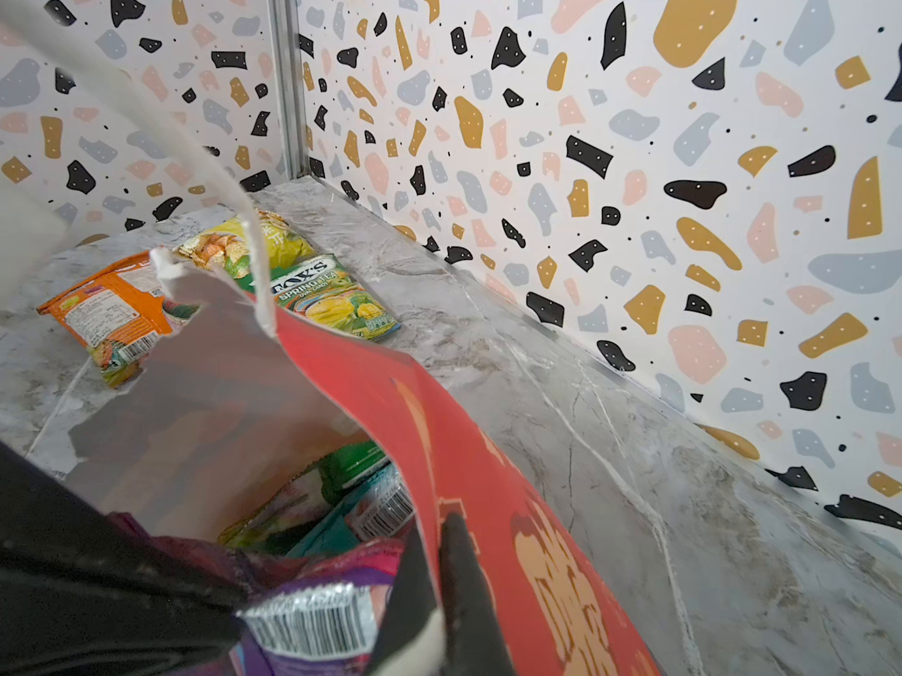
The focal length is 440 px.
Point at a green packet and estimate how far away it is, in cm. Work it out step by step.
Position in the image: (318, 291)
Endpoints: (279, 268), (398, 322)
Span in pixels = √((398 - 279)² + (322 - 268)²) = 131 px
Real span ≈ 15.4 cm
Distance from the camera = focal length · real span / span in pixels = 440 · 15.4 / 131 = 51.7 cm
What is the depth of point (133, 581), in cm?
9.7
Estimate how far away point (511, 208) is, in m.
0.55
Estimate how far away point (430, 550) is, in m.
0.08
